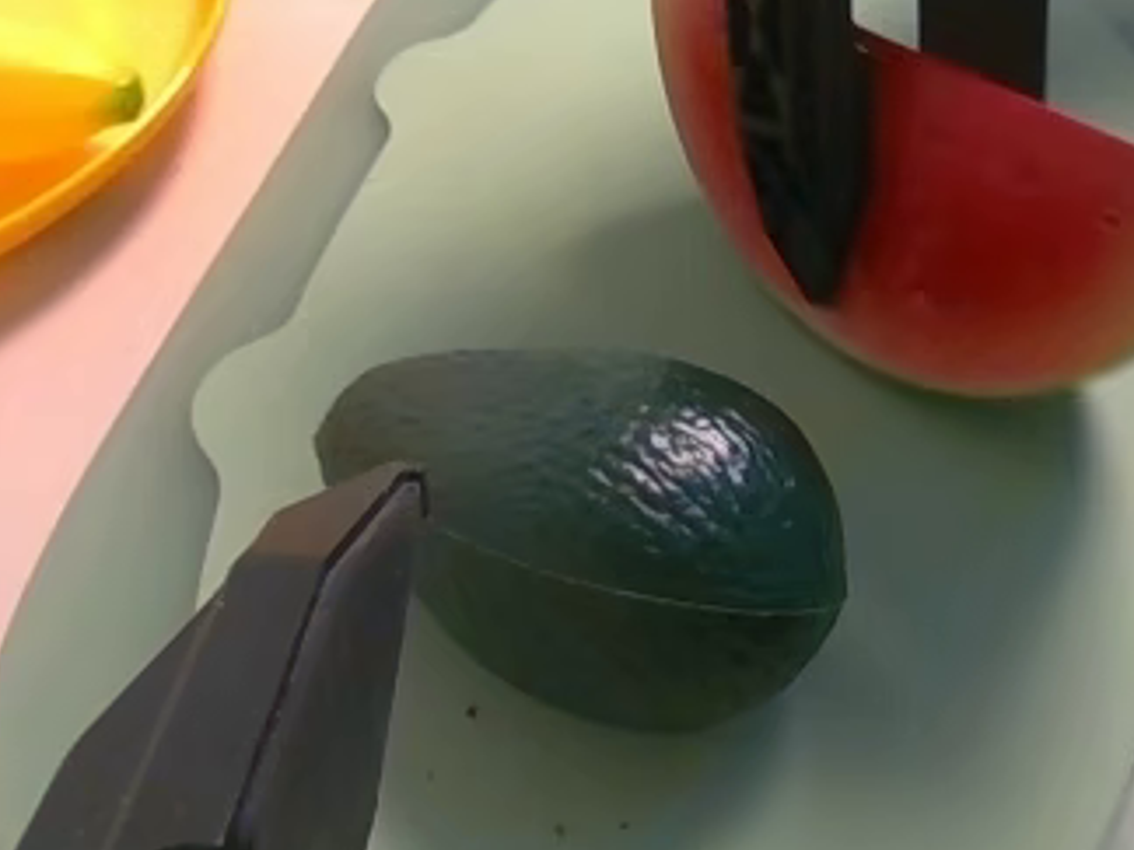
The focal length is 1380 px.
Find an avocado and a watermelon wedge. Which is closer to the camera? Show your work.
Avocado: at (635, 554), depth ≈ 18.5 cm
Watermelon wedge: at (1030, 246), depth ≈ 22.6 cm
Comparison: 18.5 < 22.6
Closer to the camera: avocado
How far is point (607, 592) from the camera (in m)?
0.185
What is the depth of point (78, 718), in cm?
23.1
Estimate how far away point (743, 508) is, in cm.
18.8
